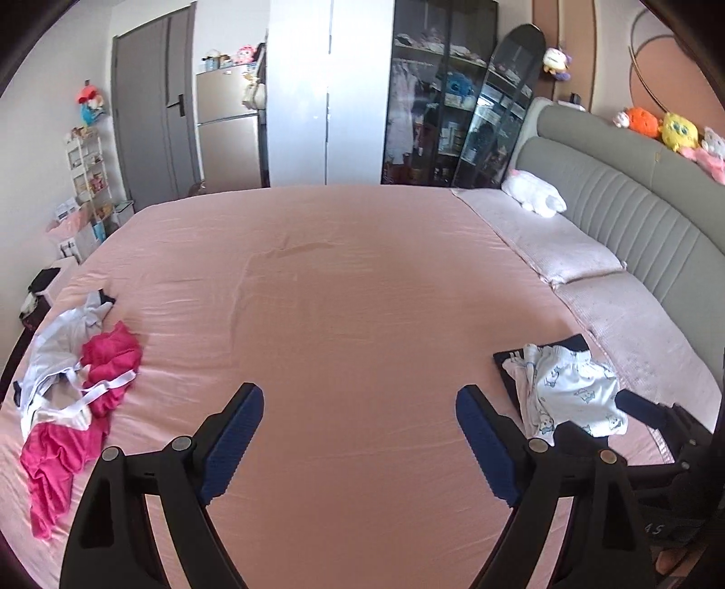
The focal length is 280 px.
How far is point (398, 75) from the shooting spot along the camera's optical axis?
1.323 meters

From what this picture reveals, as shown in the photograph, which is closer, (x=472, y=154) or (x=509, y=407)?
(x=509, y=407)

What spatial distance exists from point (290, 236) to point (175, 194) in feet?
7.226

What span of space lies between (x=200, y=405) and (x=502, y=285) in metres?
0.672

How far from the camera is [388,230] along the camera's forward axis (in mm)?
782

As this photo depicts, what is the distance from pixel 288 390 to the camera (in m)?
0.389

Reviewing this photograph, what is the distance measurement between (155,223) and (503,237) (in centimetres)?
125.7

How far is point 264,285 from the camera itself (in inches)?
22.30

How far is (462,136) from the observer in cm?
163.0

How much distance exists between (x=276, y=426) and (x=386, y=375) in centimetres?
18.1

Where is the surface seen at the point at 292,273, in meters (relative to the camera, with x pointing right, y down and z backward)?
(-0.147, -0.078, -0.602)

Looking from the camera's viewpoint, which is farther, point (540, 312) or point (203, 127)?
point (203, 127)

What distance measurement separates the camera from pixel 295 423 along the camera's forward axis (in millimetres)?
352

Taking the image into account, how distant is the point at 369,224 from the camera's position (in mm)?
803

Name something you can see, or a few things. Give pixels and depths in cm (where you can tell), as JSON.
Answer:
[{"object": "grey padded headboard", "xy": [635, 200]}, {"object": "glass-fronted wardrobe", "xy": [440, 100]}, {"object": "white plush toy", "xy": [535, 197], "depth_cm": 86.9}]

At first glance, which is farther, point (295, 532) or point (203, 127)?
point (203, 127)

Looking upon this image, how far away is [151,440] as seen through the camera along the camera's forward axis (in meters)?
0.293

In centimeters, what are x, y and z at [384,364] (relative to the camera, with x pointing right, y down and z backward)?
(4.1, 8.7, -43.7)
